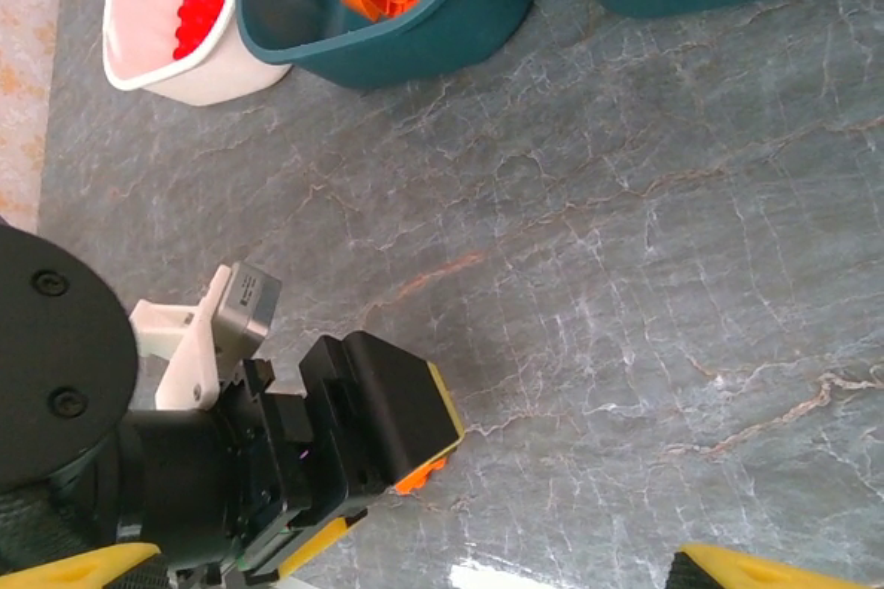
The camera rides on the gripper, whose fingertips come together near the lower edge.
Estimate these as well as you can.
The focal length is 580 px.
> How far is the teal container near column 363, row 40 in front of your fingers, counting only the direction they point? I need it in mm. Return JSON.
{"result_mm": 221}
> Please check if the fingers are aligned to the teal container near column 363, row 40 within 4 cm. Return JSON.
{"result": false}
